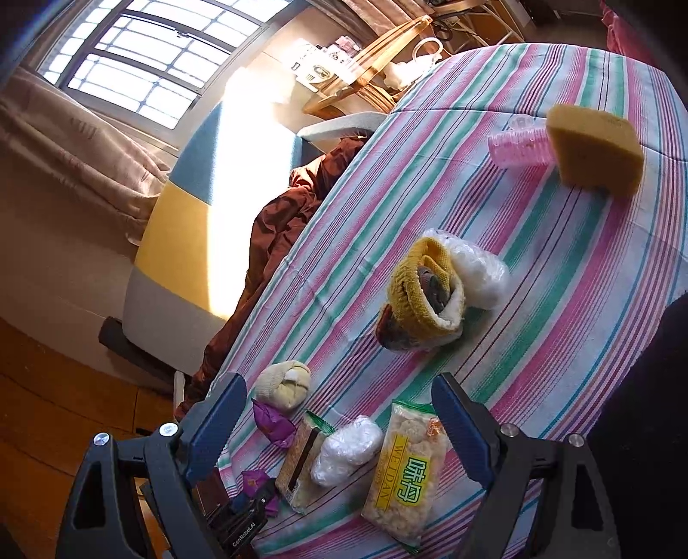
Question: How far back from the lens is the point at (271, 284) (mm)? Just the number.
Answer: 468

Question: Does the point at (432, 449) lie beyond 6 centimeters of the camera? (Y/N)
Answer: Y

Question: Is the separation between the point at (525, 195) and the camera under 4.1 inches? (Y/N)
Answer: N

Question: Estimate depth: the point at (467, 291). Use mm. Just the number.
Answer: 156

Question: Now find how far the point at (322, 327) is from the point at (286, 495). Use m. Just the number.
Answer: 0.201

